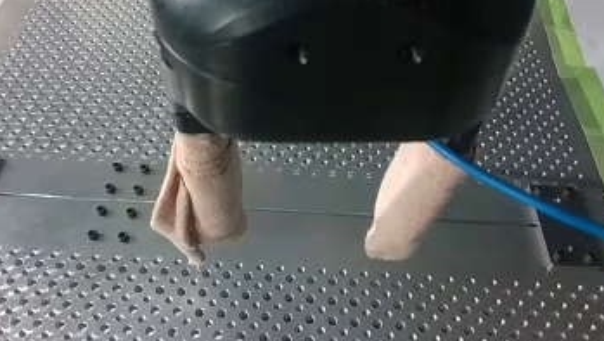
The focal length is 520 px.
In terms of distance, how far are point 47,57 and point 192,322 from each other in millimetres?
443

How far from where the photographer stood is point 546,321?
475 millimetres

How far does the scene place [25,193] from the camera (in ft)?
1.80

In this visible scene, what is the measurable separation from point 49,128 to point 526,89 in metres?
0.59

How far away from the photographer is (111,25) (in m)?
0.75

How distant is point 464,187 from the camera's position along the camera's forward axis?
22.59 inches

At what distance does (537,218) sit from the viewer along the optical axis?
0.55 metres

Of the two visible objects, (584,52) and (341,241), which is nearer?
(341,241)

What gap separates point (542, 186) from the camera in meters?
0.57

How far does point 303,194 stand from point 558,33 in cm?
46.6

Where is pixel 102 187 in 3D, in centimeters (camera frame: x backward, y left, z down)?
(-55.6, 21.3, 1.8)

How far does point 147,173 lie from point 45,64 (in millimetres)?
247

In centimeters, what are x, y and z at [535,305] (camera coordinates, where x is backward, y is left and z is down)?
(-48.5, -21.3, 12.3)

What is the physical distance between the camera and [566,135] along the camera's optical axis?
63.1 centimetres

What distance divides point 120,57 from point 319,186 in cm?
33.8

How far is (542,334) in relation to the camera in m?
0.47

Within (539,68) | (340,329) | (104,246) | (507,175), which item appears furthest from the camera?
(539,68)

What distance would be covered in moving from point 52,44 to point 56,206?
0.944 feet

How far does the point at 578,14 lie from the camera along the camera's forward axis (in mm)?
800

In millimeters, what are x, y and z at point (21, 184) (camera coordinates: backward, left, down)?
(-555, 301, 15)

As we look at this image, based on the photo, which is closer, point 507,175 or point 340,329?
point 340,329

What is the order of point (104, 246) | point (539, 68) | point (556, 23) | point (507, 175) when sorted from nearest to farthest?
point (104, 246)
point (507, 175)
point (539, 68)
point (556, 23)

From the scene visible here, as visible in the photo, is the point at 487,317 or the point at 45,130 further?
the point at 45,130
